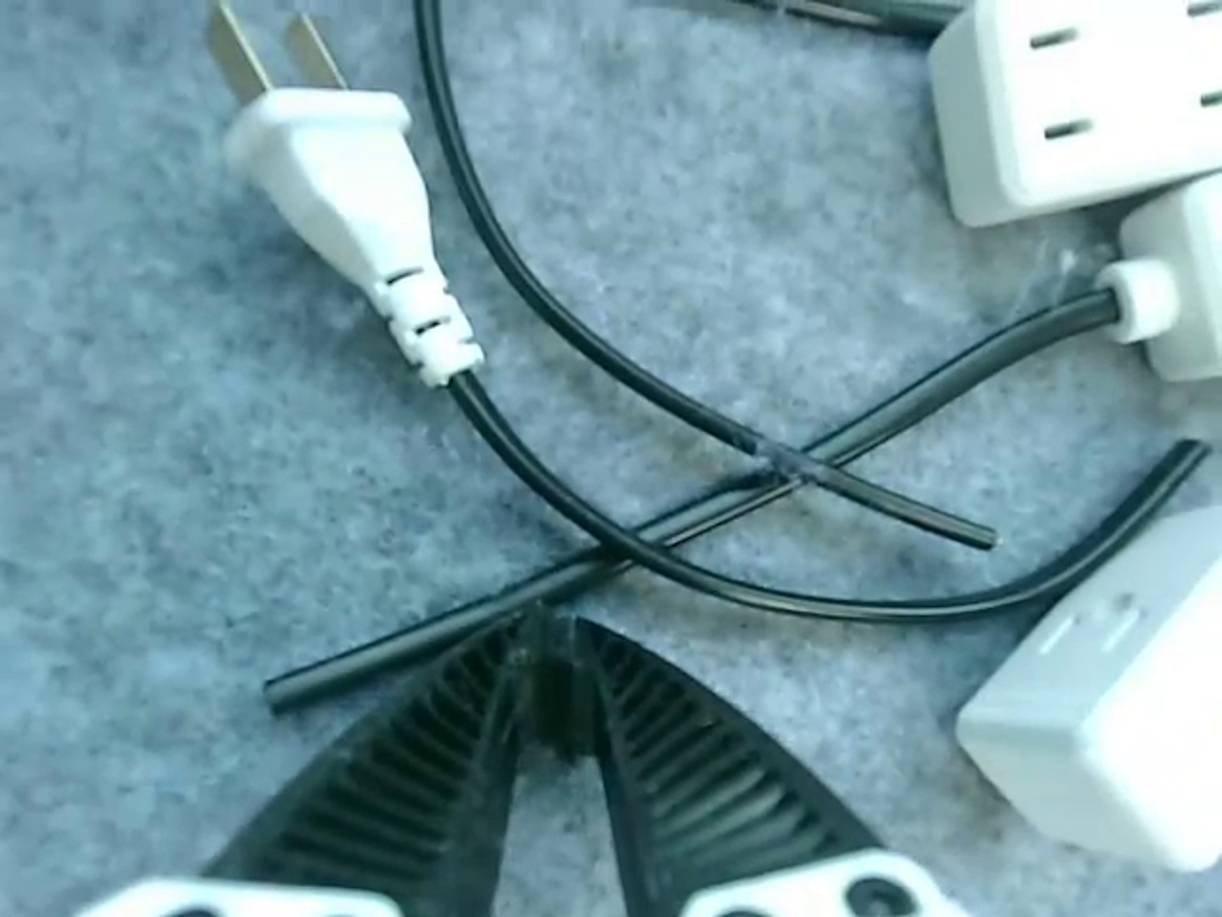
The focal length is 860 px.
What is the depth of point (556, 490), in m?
0.114
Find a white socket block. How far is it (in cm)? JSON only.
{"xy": [1093, 730], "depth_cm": 9.5}
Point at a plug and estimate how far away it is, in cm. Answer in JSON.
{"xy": [325, 144], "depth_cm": 10.5}
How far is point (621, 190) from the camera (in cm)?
12.7
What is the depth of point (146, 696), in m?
0.112
